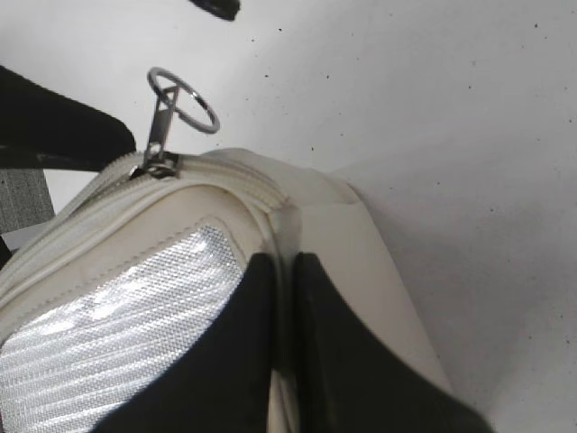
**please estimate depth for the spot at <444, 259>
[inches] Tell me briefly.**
About 8.7 in.

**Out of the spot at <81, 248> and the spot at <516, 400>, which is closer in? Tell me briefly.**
The spot at <81, 248> is nearer.

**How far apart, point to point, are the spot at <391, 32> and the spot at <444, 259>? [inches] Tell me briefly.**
Somewhere around 4.7 in.

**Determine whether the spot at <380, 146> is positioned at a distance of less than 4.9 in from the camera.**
Nope

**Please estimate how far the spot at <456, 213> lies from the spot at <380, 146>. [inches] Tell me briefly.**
It's about 2.0 in.

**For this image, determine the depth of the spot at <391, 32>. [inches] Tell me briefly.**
Close to 9.0 in.

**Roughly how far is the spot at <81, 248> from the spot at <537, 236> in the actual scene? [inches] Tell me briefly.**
7.5 in or so.

